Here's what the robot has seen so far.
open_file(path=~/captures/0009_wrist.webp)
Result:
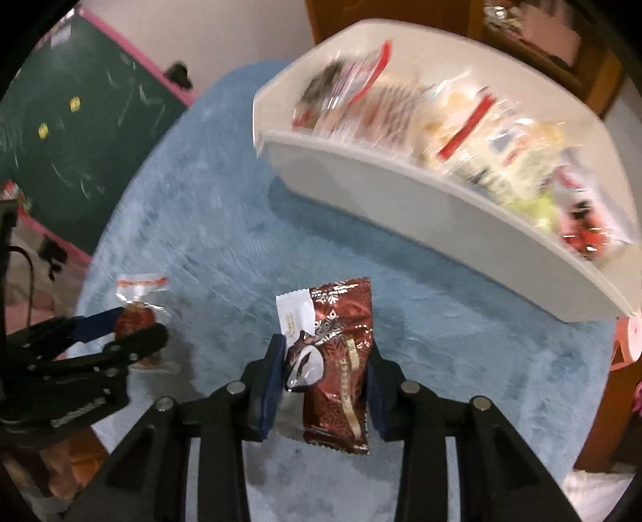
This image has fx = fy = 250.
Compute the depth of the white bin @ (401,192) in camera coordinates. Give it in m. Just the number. 0.116
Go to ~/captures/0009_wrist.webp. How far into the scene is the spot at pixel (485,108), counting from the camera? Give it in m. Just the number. 0.111
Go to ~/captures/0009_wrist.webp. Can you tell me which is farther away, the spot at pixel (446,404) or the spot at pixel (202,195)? spot at pixel (202,195)
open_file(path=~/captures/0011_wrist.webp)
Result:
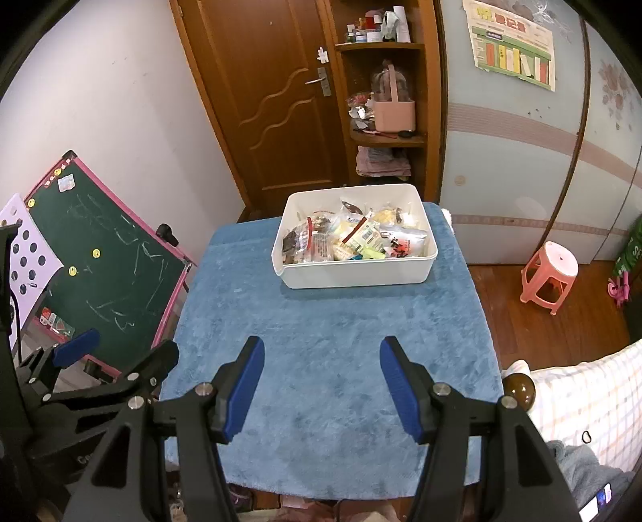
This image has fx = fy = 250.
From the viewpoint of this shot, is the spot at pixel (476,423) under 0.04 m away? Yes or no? No
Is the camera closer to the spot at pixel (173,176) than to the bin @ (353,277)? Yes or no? No
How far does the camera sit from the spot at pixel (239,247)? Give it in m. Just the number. 0.627
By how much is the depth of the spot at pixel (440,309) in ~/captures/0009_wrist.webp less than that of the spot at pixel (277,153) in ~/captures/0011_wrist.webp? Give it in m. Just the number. 1.337
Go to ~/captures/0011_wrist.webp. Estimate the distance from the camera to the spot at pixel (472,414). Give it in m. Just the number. 0.068
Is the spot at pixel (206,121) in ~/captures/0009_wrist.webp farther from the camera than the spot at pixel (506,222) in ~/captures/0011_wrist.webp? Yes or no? No
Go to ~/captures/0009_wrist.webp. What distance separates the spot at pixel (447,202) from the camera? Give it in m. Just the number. 0.102
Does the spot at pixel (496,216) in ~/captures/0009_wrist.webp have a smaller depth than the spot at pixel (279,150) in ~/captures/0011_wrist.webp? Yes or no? Yes
